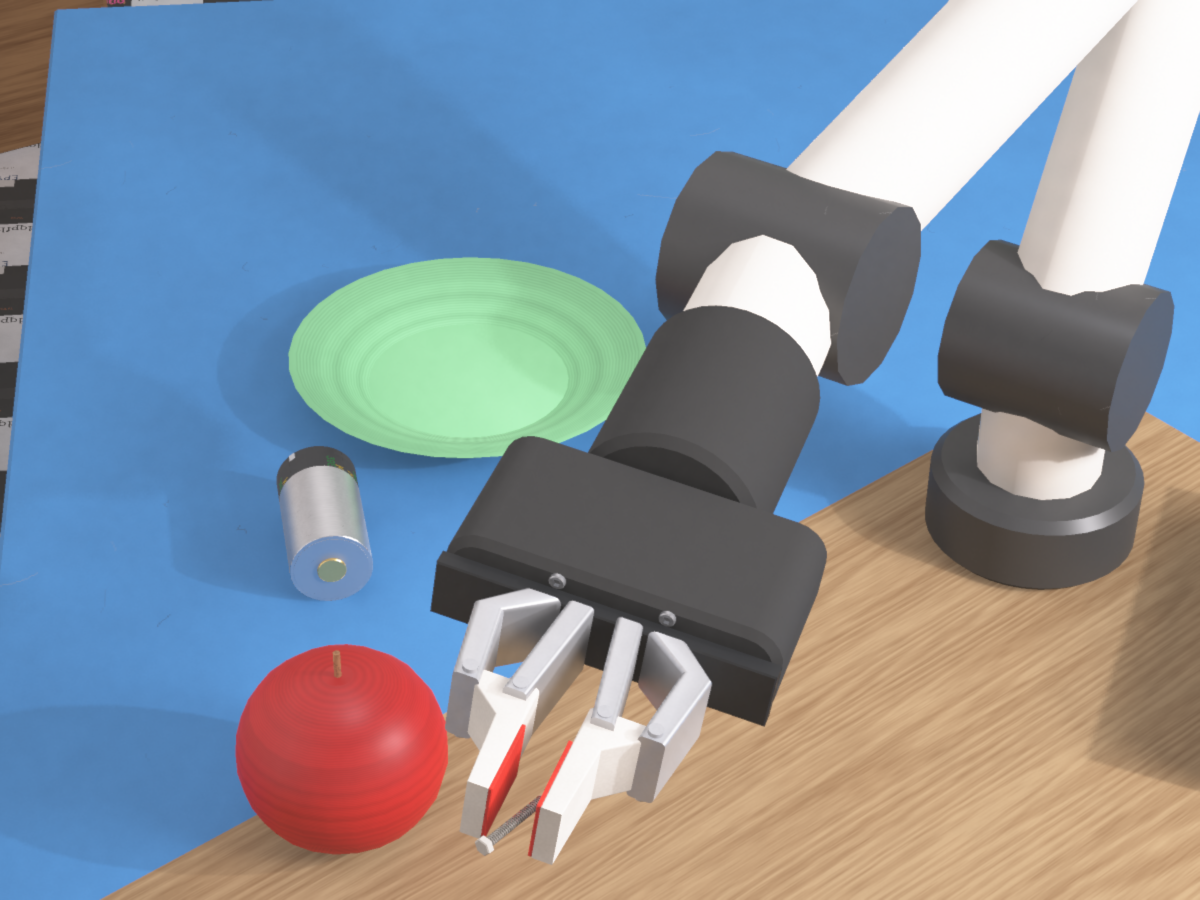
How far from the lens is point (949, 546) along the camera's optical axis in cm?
101.2

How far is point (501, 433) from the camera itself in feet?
3.543

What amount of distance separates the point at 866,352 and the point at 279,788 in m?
0.253

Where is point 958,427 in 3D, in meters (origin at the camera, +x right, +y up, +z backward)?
(0.149, 0.009, -1.035)

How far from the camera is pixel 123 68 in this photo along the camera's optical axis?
135.5 cm

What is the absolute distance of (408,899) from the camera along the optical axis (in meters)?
0.863

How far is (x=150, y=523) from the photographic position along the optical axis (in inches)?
40.63

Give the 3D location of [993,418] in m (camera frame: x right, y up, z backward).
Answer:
(0.157, 0.013, -0.991)

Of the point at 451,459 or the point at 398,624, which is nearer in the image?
the point at 398,624

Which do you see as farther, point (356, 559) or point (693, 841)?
point (356, 559)

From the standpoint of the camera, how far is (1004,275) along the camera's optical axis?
965 mm

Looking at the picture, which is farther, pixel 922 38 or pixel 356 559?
pixel 356 559

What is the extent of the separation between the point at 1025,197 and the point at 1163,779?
1.383 feet

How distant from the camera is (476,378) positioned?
111.4cm

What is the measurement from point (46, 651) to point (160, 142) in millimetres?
402

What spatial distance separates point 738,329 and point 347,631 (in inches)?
10.01

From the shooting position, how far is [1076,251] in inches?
37.50

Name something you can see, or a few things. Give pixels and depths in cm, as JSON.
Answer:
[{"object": "plate", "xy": [465, 356], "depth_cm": 112.8}, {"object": "battery", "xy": [324, 524], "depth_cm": 98.0}]
